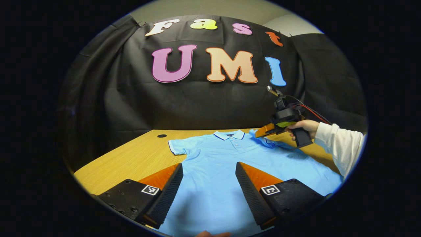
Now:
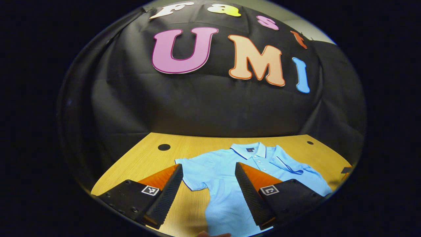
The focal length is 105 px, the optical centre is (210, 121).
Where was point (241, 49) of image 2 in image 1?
[216, 59]
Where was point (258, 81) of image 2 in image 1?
[231, 81]
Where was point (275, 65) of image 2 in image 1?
[246, 67]
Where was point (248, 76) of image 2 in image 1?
[222, 78]
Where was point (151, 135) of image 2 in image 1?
[152, 131]
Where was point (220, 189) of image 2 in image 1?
[195, 154]
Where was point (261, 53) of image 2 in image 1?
[233, 59]
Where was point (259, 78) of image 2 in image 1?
[232, 79]
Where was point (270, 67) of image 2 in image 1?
[241, 69]
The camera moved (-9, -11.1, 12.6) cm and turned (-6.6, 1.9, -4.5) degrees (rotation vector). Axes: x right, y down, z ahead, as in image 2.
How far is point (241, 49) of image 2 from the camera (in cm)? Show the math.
Match in image 1: (216, 59)
Lens distortion: too large to triangulate
Depth by eye: about 37.3 cm
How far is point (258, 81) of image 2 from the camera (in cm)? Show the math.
Match in image 1: (231, 81)
Lens distortion: too large to triangulate
Depth by eye: about 42.6 cm
